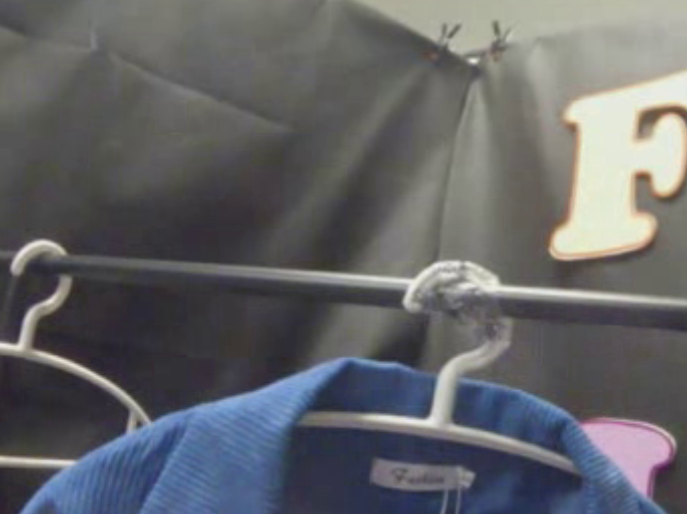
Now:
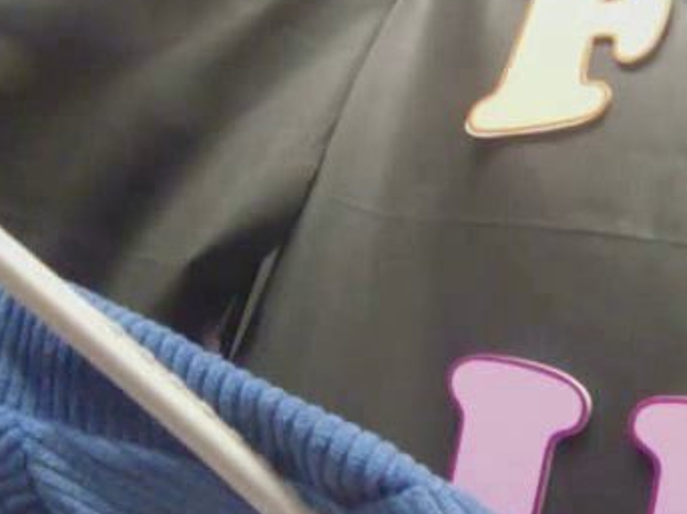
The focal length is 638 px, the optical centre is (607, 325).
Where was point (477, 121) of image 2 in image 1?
[557, 247]
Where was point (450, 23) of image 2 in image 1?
[509, 148]
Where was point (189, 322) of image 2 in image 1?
hidden
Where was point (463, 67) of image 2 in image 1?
[531, 192]
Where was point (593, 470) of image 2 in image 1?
[682, 486]
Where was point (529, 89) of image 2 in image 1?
[593, 220]
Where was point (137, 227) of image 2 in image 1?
[304, 354]
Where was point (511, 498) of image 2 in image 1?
hidden
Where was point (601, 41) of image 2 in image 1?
[641, 177]
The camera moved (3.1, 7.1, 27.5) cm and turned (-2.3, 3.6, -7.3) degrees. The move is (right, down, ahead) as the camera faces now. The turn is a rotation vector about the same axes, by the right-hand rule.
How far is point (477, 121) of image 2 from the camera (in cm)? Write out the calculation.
Same point in image 1: (557, 247)
Lens distortion: too large to triangulate
Estimated depth ~ 66.9 cm
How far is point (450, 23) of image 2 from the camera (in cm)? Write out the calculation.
Same point in image 1: (509, 148)
Lens distortion: too large to triangulate
Estimated depth ~ 78.2 cm
